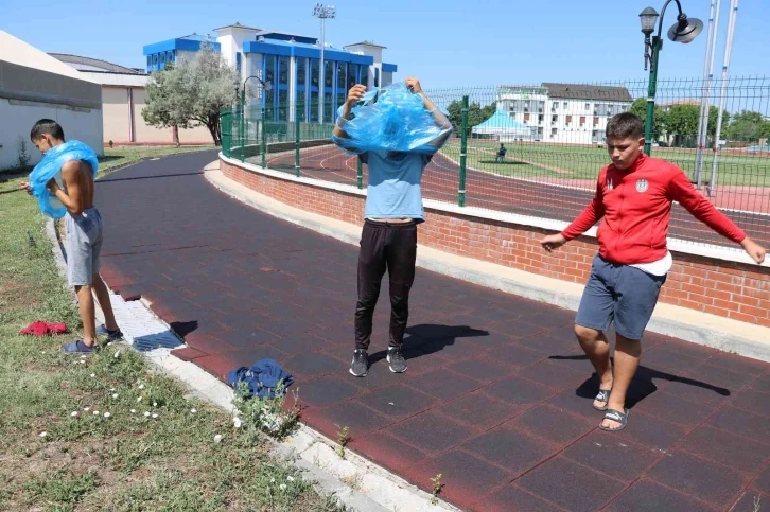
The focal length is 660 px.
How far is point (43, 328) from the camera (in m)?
5.09
